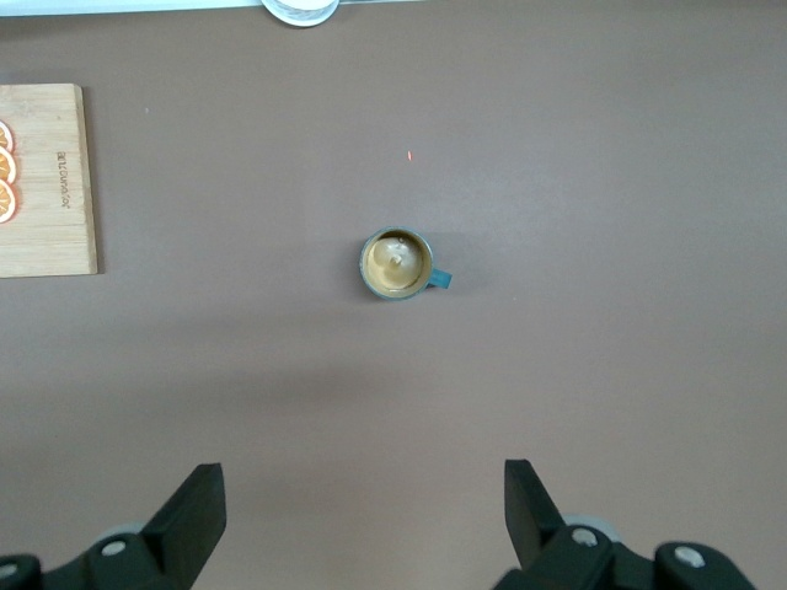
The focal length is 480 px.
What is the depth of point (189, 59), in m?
0.600
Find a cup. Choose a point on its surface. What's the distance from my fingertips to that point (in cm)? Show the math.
Where the fingertips would meet: pixel (365, 470), depth ≈ 16.4 cm
Cup: pixel (397, 258), depth ≈ 61.8 cm
Ahead = object depth - fingertip depth = 61.8 - 16.4 = 45.4 cm
Right of the fingertips ≈ 1.2 cm
Down from the fingertips ≈ -10.9 cm
Straight-line distance = √(ahead² + right² + down²) = √(45.4² + 1.2² + (-10.9)²) = 46.7 cm
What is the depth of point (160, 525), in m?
0.115
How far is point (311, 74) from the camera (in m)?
0.602
